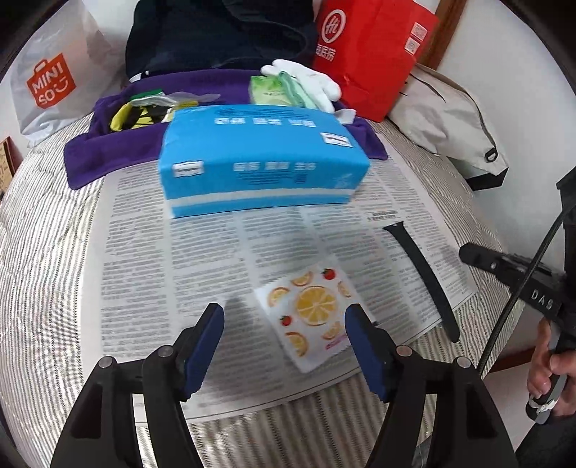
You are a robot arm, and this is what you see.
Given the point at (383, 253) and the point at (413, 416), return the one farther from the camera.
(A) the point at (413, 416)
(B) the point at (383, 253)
B
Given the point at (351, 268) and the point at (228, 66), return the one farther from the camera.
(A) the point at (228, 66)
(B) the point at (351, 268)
A
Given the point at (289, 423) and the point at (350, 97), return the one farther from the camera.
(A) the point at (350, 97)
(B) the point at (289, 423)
A
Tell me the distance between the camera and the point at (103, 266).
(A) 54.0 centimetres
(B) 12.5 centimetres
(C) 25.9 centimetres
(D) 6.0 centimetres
B
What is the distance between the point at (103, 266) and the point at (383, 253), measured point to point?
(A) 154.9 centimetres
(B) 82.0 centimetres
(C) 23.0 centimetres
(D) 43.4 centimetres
C
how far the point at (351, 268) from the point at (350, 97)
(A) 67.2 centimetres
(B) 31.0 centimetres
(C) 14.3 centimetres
B
